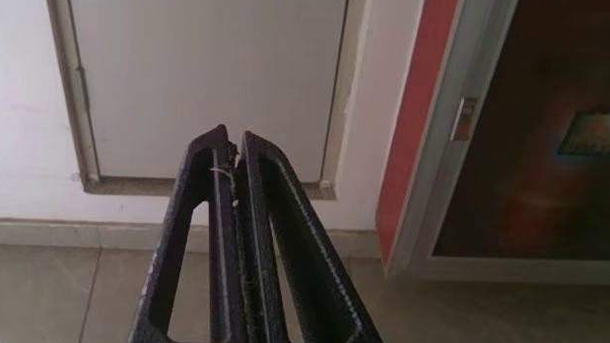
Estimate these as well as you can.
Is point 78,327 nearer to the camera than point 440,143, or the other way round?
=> Point 440,143 is nearer.
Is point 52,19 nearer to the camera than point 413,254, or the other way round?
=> Point 52,19 is nearer.
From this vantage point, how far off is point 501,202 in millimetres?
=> 1173 millimeters or so.
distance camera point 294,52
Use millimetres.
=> Around 1176 millimeters.
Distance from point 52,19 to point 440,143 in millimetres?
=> Estimated: 678 millimeters.
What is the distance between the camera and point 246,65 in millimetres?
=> Approximately 1183 millimeters.
